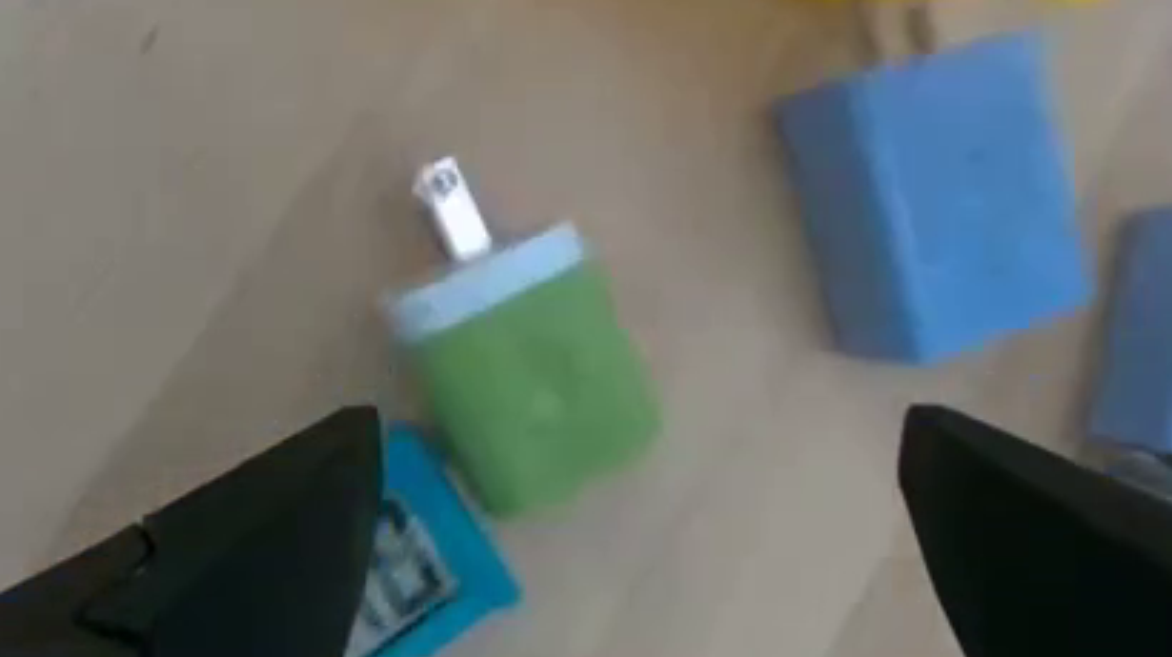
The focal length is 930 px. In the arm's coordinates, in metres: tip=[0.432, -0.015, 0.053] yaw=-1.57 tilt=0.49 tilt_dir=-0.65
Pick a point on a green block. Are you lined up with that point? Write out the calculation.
Green block: pixel (524, 355)
Where the gripper would land: (546, 407)
Offset right in the picture ≈ -0.004 m
Offset up in the picture ≈ 0.008 m
Picture right, in the arm's axes = (cos(yaw), sin(yaw)) = (cos(-1.57), sin(-1.57)) = (0.001, -1.000)
Picture up, in the arm's axes = (-sin(yaw), cos(yaw)) = (1.000, 0.001)
Move = offset right × picture right + offset up × picture up = -0.004 × (0.001, -1.000) + 0.008 × (1.000, 0.001) = (0.008, 0.004) m
Goal = tip + move = (0.432, -0.015) + (0.008, 0.004) = (0.440, -0.011) m
Distance to move = √(0.008² + 0.004²) = 0.009 m
Lined up (within 0.02 m)? 0.009 < 0.02, so yes
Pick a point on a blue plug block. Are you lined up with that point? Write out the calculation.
Blue plug block: pixel (924, 138)
Where the gripper would land: (546, 407)
Offset right in the picture ≈ 0.069 m
Offset up in the picture ≈ 0.047 m
Picture right, in the arm's axes = (cos(yaw), sin(yaw)) = (cos(-1.57), sin(-1.57)) = (0.001, -1.000)
Picture up, in the arm's axes = (-sin(yaw), cos(yaw)) = (1.000, 0.001)
Move = offset right × picture right + offset up × picture up = 0.069 × (0.001, -1.000) + 0.047 × (1.000, 0.001) = (0.047, -0.069) m
Goal = tip + move = (0.432, -0.015) + (0.047, -0.069) = (0.479, -0.084) m
Distance to move = √(0.047² + (-0.069)²) = 0.083 m
Lined up (within 0.02 m)? 0.083 ≥ 0.02, so no
